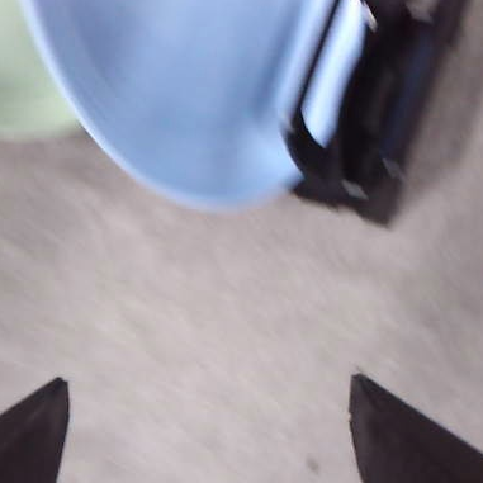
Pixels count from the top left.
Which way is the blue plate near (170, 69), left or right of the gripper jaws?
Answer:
Confirmed: left.
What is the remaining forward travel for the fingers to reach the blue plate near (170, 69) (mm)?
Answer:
It's 195mm.
